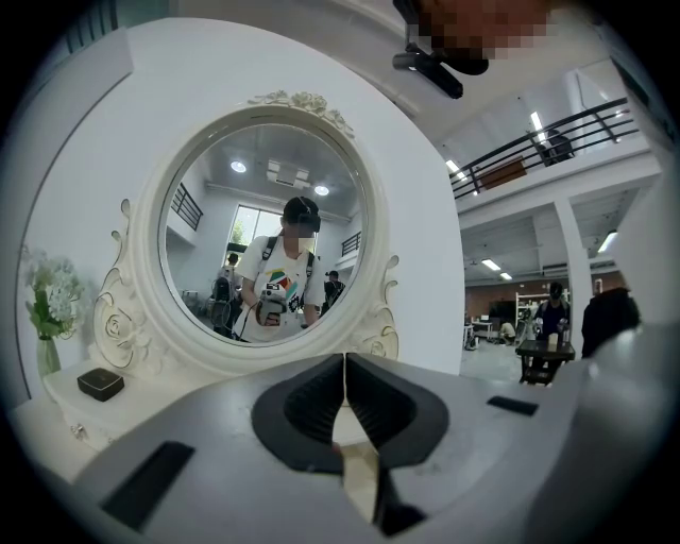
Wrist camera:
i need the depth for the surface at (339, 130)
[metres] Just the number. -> 0.351
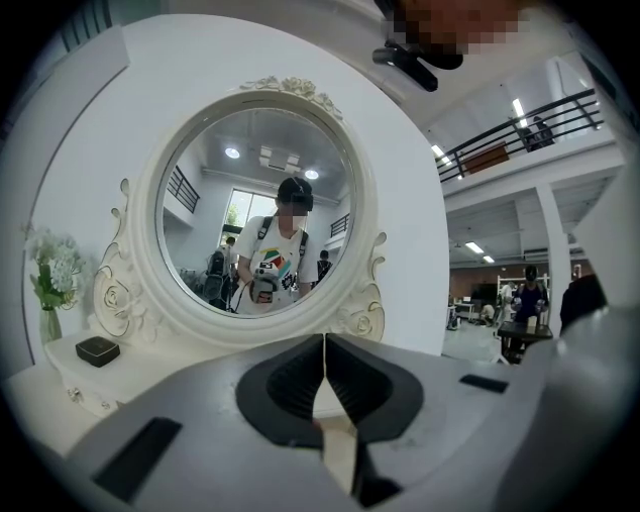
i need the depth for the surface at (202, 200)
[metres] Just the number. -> 0.254
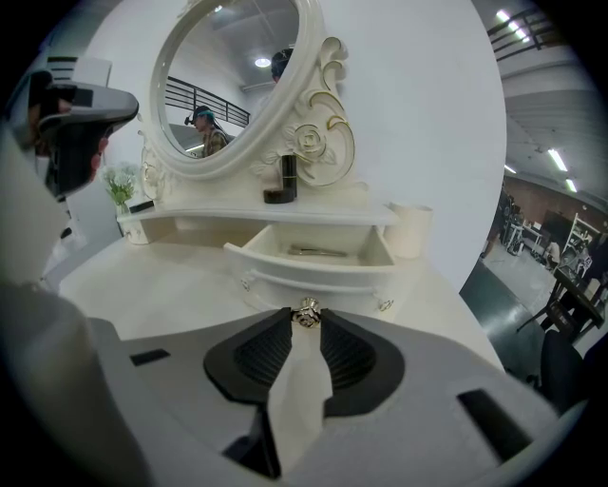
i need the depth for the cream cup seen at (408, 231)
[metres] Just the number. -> 0.205
